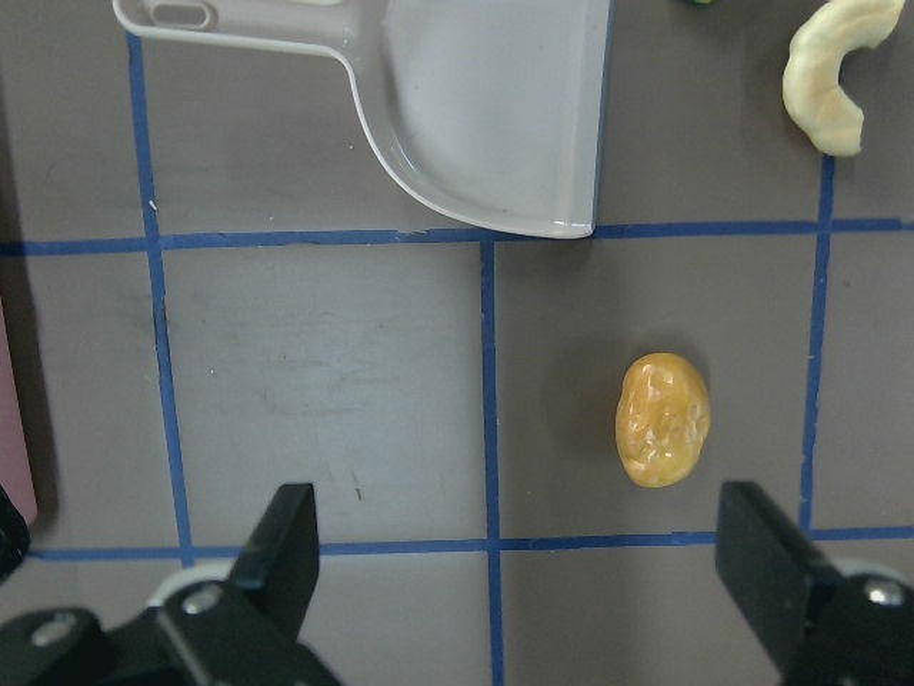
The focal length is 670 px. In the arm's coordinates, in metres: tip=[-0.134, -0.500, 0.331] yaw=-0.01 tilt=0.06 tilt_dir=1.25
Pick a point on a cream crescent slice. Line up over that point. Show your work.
Cream crescent slice: at (843, 27)
Going straight down, the gripper lands at: (486, 327)
Error right in the picture: about 0.229 m
Error up in the picture: about 0.192 m
Picture right, in the arm's axes = (cos(yaw), sin(yaw)) = (cos(-0.01), sin(-0.01)) = (1.000, -0.010)
Picture up, in the arm's axes = (-sin(yaw), cos(yaw)) = (0.010, 1.000)
Move = error right * picture right + error up * picture up = 0.229 * (1.000, -0.010) + 0.192 * (0.010, 1.000) = (0.231, 0.190) m
Target = tip + move = (-0.134, -0.500) + (0.231, 0.190) = (0.097, -0.310) m
Length of the move = sqrt(0.231^2 + 0.190^2) = 0.299 m
Lined up to begin with (within 0.02 m)? 0.299 >= 0.02, so no
